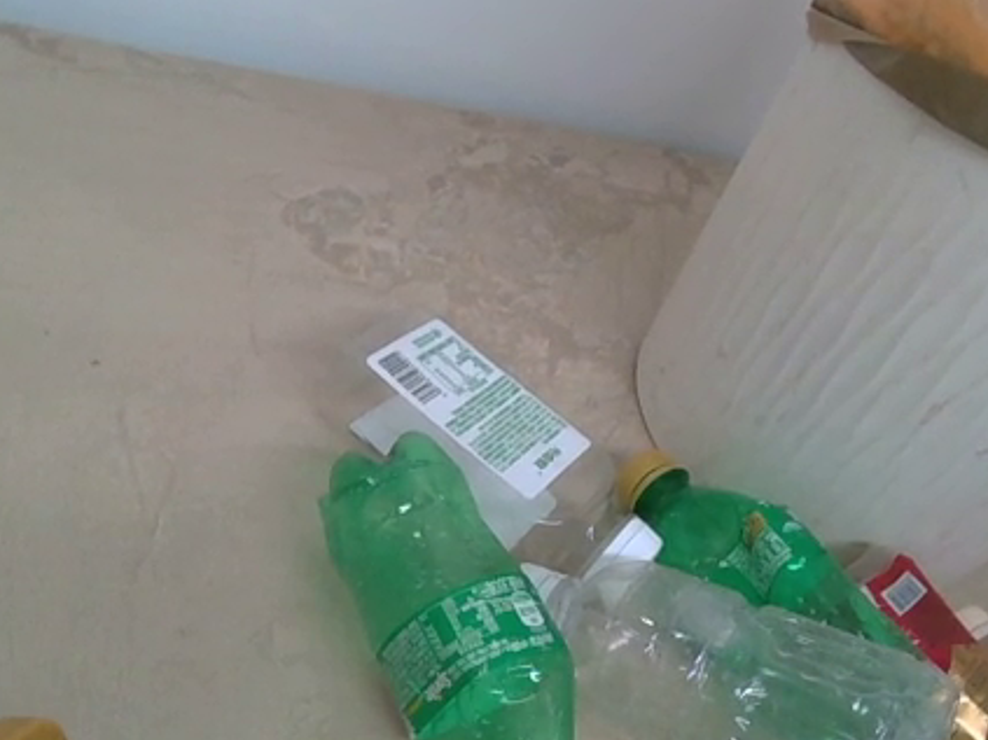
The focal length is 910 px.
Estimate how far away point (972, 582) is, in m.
0.51
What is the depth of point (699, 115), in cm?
72.2
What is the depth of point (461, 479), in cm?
34.3
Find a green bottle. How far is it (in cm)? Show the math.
Pixel: (451, 624)
Endpoints: (392, 694), (549, 616)
Span in the image = sqrt((549 - 392)**2 + (694 - 616)**2) = 175 px
Real span ~ 6.0 cm
Depth = focal length * real span / span in the image = 910 * 6.0 / 175 = 31.2 cm
